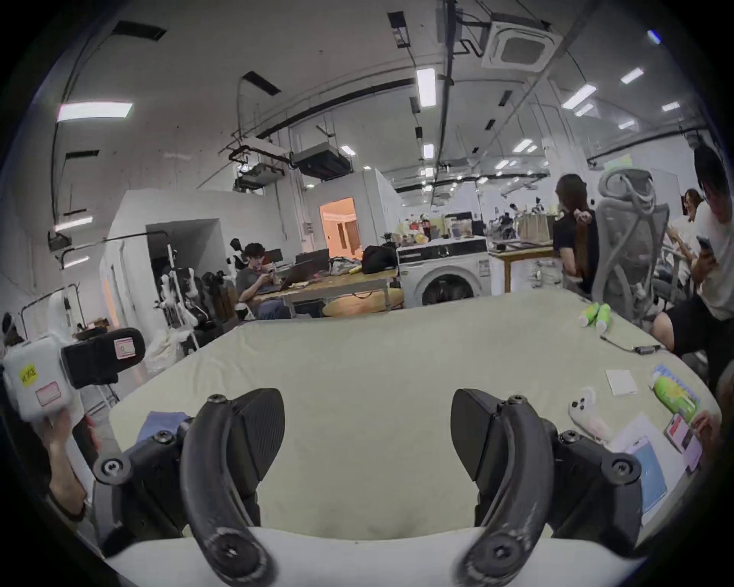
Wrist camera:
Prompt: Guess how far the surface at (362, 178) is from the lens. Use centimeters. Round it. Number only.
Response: 584

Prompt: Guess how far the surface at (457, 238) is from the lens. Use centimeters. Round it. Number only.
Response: 133

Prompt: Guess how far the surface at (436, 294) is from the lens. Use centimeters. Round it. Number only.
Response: 139

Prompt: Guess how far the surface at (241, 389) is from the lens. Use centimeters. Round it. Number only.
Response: 58

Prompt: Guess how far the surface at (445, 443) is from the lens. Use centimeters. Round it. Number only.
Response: 31

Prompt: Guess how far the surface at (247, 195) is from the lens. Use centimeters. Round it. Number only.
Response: 501

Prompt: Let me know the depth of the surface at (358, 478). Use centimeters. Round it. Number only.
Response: 28

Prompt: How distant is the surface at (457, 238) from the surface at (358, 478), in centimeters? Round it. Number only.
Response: 139

